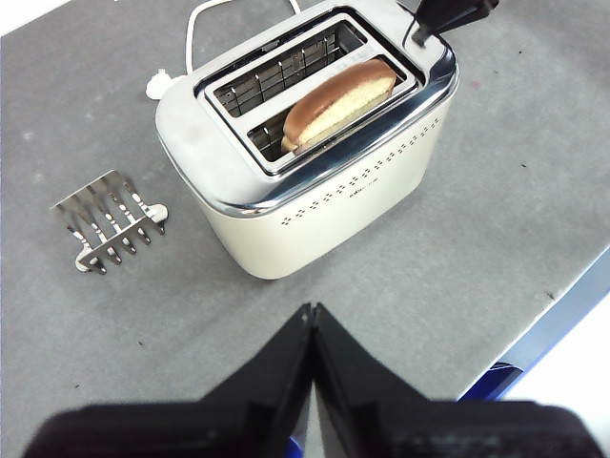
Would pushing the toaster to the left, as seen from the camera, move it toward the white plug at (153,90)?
Yes
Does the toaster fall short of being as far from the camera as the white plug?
Yes
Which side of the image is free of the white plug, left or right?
Right
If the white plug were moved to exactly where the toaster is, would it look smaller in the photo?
No
